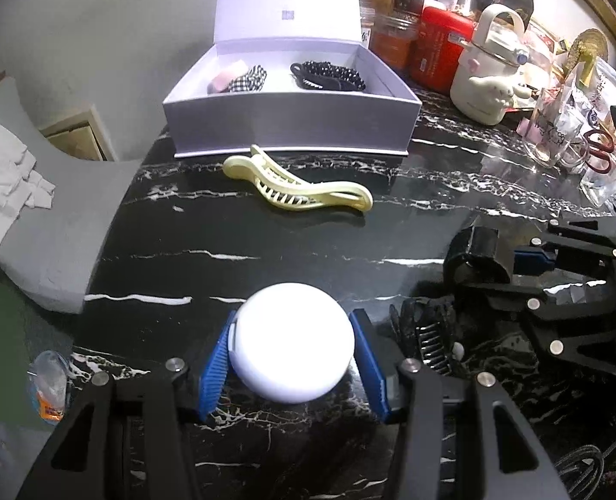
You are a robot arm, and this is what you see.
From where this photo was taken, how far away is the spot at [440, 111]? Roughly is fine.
312 mm
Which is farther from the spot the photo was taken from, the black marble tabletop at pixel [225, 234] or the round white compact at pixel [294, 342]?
the black marble tabletop
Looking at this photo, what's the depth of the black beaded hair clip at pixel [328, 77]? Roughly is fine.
283 mm
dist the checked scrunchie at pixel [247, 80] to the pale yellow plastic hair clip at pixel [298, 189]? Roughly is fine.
176 mm
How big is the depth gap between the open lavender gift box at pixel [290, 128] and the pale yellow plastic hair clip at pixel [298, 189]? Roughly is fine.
37 mm
